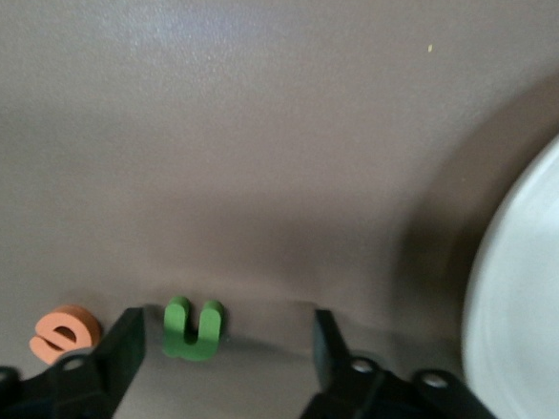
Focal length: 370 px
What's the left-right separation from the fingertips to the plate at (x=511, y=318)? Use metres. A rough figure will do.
0.11 metres to the right.
